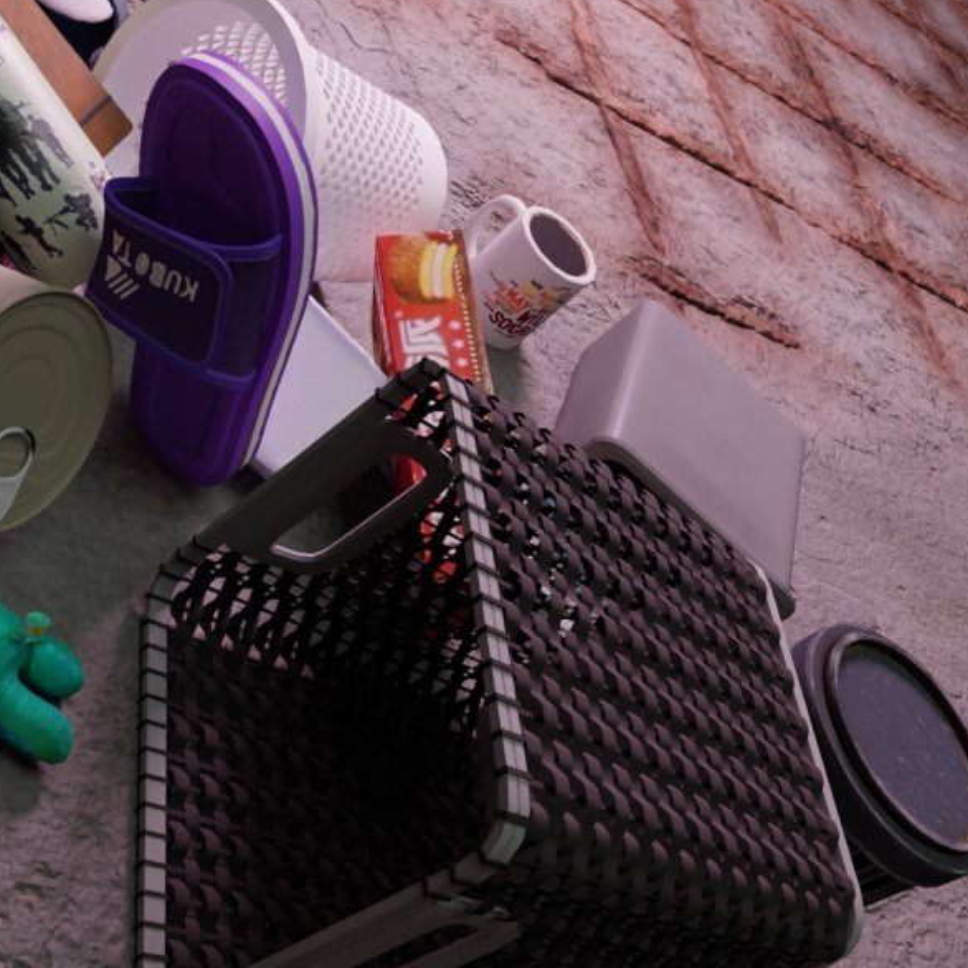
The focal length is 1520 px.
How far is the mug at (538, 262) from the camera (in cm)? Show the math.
Edges: (483, 336), (589, 245)
Actual span parallel to the image plane ≈ 11.0 cm
Span in pixels = sqrt((589 - 483)^2 + (336 - 245)^2) = 140 px
Depth = focal length * actual span / span in pixels = 1520 * 11.0 / 140 = 119.4 cm
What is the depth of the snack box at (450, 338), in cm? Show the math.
Edges: (381, 235), (420, 482)
Actual span parallel to the image plane ≈ 15.8 cm
Span in pixels = sqrt((420 - 381)^2 + (482 - 235)^2) = 250 px
Depth = focal length * actual span / span in pixels = 1520 * 15.8 / 250 = 96.1 cm
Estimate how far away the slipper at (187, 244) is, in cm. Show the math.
Edges: (242, 68), (165, 464)
Actual span parallel to the image plane ≈ 21.3 cm
Span in pixels = sqrt((242 - 165)^2 + (464 - 68)^2) = 403 px
Depth = focal length * actual span / span in pixels = 1520 * 21.3 / 403 = 80.3 cm
